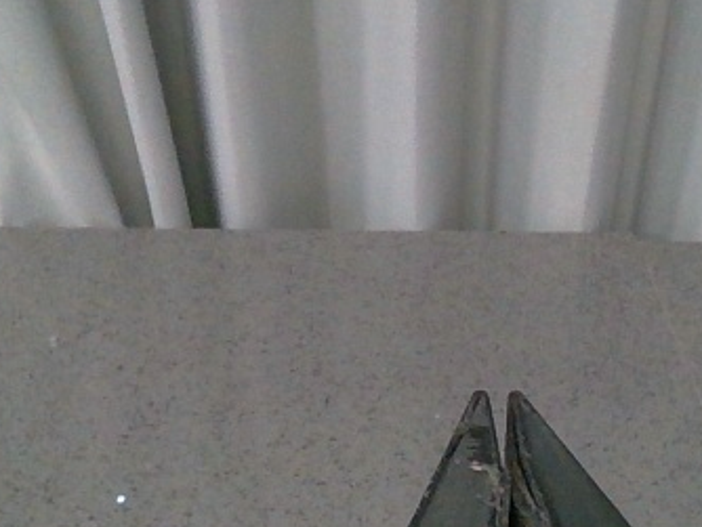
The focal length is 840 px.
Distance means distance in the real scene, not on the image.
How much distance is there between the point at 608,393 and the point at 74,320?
0.354 metres

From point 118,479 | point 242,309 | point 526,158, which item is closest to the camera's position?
point 118,479

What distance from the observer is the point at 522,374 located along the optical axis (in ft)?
1.697

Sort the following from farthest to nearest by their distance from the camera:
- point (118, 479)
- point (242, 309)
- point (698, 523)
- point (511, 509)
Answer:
point (242, 309) → point (118, 479) → point (698, 523) → point (511, 509)

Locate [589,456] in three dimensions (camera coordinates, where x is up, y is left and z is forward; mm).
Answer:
(-107, -132, 460)

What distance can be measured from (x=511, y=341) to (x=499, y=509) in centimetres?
47.6

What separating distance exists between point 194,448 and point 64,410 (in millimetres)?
88

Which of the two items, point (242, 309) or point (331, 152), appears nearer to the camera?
point (242, 309)

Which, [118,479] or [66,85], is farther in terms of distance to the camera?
[66,85]

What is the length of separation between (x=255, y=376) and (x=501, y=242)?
0.232 metres

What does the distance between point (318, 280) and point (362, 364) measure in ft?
0.324

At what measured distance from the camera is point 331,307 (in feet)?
1.915

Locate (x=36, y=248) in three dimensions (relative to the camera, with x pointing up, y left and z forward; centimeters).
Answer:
(1.2, 24.0, 65.8)

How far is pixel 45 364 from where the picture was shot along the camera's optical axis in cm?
54.4

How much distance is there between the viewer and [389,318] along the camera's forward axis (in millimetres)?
572

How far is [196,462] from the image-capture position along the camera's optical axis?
0.471 meters

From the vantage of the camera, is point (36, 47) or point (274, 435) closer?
point (274, 435)

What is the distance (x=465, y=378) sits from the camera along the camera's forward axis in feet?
1.698

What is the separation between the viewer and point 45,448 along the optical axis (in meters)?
0.484

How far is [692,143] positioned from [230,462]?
422 millimetres

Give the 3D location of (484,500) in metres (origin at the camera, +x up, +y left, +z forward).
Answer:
(-0.022, -0.013, 0.079)

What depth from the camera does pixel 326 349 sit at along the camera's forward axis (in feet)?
1.792

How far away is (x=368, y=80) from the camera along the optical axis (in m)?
0.628
